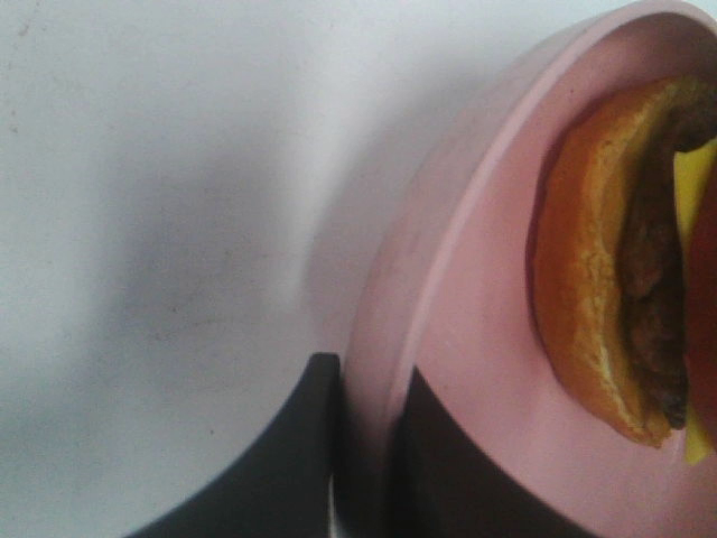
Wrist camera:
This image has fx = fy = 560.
Find the depth of the burger at (605, 258). No need to be exact. Write numbers in words. Answer: thirteen centimetres
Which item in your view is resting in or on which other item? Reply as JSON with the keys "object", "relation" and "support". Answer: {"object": "burger", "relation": "in", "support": "pink dish"}
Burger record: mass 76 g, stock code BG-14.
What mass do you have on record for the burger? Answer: 76 g
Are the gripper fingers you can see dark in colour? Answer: Yes, they are black.
What is the direct line distance between the round pink plate at (471, 304) and pixel (547, 141)? No need to be exact. Write numbers in words. Answer: five centimetres
Quick one: depth of the round pink plate at (471, 304)? No need to be exact. Write numbers in words. Answer: fourteen centimetres
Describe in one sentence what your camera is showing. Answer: A pink dish holding a burger with a brown patty and yellow and red layers sits on a whitish surface, with dark gripper fingers at the bottom of the view.
Straight-line distance, the burger at (605, 258) to pixel (317, 430)? No need to be exact. Write numbers in words. Answer: eight centimetres
